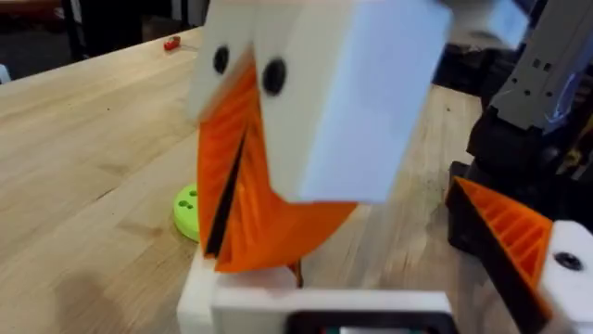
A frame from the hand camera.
Prompt: Is it the case that the spot at (273, 237) is closer to the camera than the spot at (579, 54)?
Response: yep

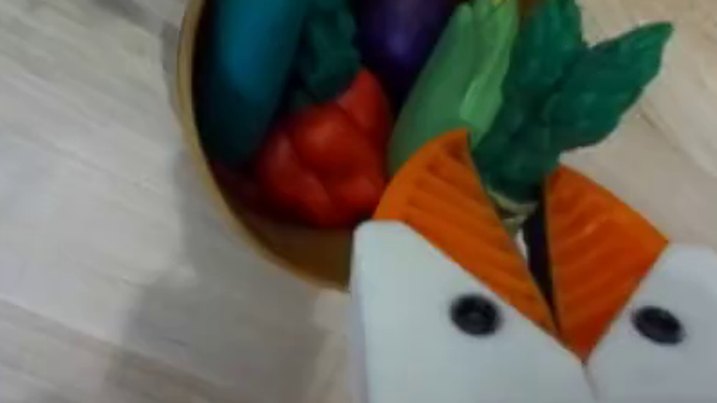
Prompt: Is it the case that the spot at (670, 18) is closer to the camera than the spot at (8, 168)?
Response: nope

